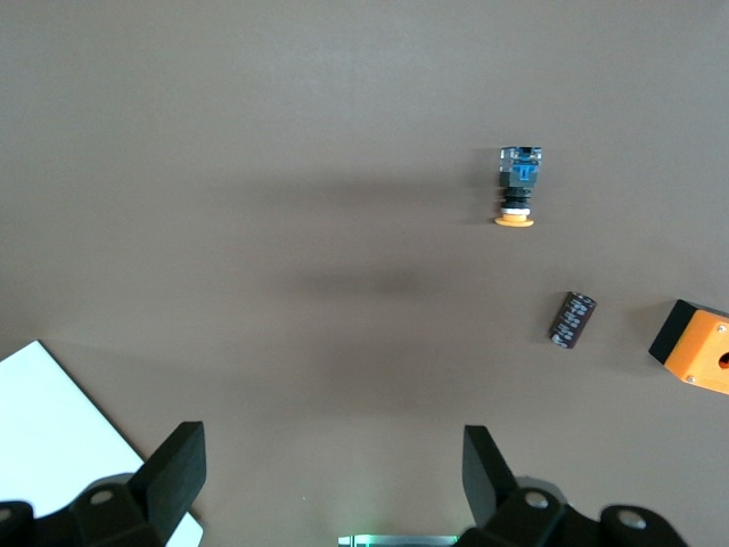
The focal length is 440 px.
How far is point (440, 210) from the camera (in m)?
0.482
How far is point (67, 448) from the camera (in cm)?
50.6
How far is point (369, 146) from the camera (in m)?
0.459
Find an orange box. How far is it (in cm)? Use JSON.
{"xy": [694, 348], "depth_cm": 47.9}
